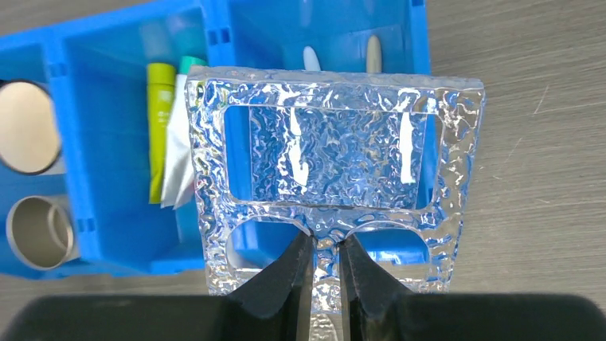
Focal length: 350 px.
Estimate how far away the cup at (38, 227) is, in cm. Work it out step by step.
Real size ≈ 7.8 cm
Edges: (32, 196), (48, 269)
Apparent size = sqrt((48 - 32)^2 + (269 - 196)^2) = 75 px
Distance = focal length * real size / apparent size = 350 * 7.8 / 75 = 36.4 cm
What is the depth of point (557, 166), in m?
0.32
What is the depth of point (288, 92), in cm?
12.9
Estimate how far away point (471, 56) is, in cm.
32.7
